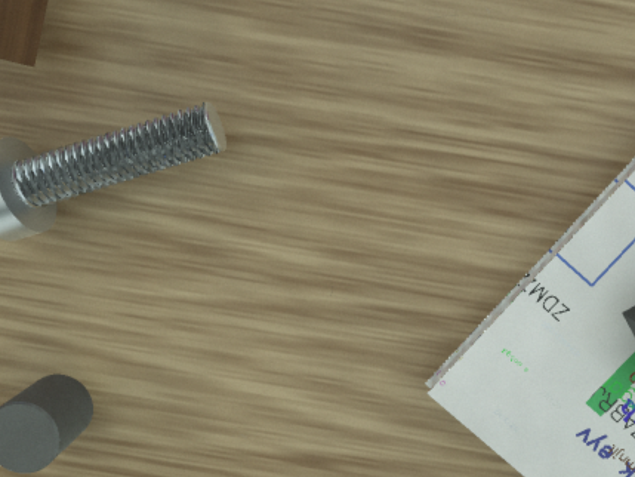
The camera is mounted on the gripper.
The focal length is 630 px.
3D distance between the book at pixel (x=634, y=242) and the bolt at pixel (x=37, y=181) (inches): 9.0
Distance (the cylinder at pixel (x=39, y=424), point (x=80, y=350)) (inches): 1.4
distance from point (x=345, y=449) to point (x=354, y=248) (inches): 3.5
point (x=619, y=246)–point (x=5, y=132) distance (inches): 9.9
